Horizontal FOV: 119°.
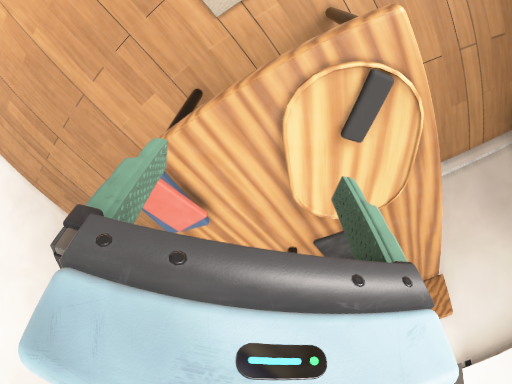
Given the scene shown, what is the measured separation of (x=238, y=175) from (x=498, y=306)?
1377mm

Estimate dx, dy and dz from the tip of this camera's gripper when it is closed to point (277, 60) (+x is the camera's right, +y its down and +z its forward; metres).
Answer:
(0.038, -0.215, 0.234)

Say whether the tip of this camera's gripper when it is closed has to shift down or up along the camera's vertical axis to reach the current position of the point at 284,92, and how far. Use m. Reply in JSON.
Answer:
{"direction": "up", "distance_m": 0.166}

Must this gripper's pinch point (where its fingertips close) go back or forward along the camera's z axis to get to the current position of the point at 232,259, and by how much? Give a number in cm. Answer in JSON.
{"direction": "back", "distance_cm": 9.0}

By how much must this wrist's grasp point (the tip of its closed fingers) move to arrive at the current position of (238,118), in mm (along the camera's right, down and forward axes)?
(-33, -129, 312)

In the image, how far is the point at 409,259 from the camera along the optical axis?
2.740 feet

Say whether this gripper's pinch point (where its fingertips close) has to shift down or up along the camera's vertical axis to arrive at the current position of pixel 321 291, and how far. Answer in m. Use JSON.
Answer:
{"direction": "down", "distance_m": 0.039}

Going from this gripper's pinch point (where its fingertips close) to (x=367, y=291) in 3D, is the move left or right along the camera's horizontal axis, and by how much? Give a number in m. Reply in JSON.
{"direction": "right", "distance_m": 0.032}

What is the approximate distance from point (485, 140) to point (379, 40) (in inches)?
64.34

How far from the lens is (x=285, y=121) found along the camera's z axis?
17.55 inches

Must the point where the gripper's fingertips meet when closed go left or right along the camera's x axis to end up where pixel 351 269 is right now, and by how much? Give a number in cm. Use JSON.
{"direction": "right", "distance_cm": 2.9}

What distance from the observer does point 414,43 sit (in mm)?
315

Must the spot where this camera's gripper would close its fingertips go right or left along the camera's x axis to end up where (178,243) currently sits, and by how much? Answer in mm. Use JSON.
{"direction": "left", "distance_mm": 20}

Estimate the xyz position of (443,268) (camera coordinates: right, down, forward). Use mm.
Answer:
(1015, 414, 1026)

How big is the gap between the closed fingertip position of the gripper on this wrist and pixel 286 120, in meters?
0.32

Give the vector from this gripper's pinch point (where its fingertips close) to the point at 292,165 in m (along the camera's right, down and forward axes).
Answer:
(0.080, -0.044, 0.378)

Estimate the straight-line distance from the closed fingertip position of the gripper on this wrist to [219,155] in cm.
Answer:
39.5

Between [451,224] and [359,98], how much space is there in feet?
4.16

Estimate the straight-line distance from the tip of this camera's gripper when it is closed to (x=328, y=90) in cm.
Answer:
32.4

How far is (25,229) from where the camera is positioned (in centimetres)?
165.3
